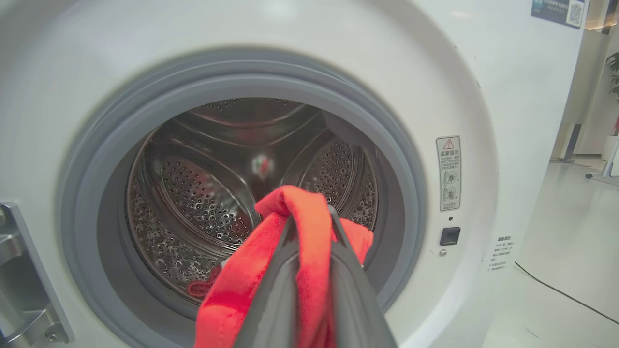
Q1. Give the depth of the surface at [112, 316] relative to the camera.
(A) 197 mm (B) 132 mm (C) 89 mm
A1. (A) 197 mm

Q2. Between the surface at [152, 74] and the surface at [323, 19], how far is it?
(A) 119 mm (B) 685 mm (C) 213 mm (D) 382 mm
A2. (A) 119 mm

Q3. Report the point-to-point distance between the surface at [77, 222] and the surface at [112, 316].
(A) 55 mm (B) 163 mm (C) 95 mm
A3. (C) 95 mm

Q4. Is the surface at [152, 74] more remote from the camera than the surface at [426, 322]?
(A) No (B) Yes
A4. (A) No

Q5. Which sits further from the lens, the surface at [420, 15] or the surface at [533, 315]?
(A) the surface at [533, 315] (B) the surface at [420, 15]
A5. (A) the surface at [533, 315]

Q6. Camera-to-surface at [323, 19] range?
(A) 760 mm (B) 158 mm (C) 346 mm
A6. (B) 158 mm

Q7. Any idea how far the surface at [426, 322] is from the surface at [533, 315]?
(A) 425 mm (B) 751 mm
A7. (B) 751 mm

